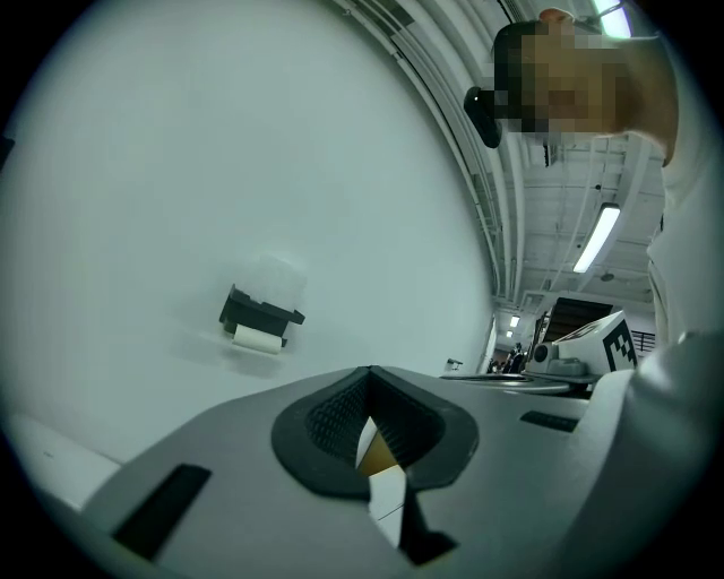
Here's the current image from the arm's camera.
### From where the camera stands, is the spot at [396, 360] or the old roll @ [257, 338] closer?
The old roll @ [257, 338]

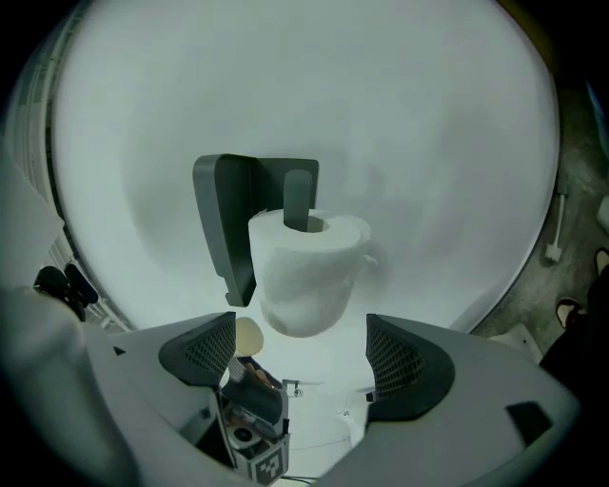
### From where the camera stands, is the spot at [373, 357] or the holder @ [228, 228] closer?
The spot at [373, 357]

